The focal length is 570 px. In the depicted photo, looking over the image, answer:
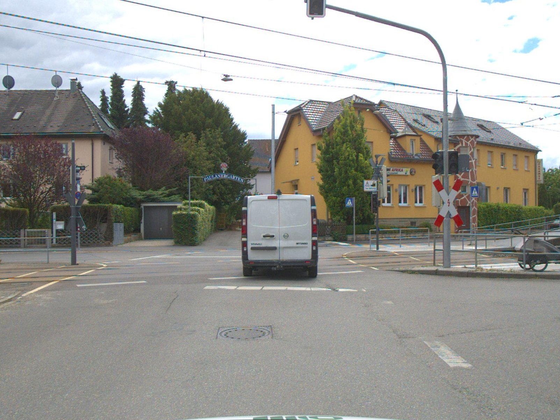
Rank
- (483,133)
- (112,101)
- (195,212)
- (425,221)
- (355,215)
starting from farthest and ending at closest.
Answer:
(112,101) → (483,133) → (425,221) → (355,215) → (195,212)

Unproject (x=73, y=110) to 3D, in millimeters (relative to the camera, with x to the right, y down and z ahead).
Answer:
(-16560, -7601, 44988)

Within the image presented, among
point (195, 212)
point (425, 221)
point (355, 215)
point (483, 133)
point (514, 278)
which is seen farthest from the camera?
point (483, 133)

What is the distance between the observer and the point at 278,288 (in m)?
11.7

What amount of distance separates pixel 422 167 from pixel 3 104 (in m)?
34.4

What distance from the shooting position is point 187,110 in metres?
52.3

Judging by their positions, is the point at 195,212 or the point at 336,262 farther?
the point at 195,212

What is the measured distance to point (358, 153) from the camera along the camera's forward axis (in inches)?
1638

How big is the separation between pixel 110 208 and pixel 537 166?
4729 centimetres

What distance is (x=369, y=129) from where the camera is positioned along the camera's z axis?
1713 inches

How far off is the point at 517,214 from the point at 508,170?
622 cm

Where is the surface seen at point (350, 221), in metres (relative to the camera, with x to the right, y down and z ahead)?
(5.18, 0.81, 41.60)

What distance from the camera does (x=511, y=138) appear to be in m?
60.9

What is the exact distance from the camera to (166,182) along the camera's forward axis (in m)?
42.5

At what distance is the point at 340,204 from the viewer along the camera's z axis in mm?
40364

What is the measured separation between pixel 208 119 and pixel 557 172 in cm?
4295

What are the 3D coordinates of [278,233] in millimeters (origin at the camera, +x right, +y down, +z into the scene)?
(-35, 527, 12960)

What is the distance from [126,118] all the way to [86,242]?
131 ft

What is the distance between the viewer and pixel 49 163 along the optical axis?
34593 mm

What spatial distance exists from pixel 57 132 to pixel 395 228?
2674 centimetres

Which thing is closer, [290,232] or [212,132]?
[290,232]

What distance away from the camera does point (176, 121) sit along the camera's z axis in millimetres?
51767

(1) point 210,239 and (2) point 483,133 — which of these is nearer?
(1) point 210,239
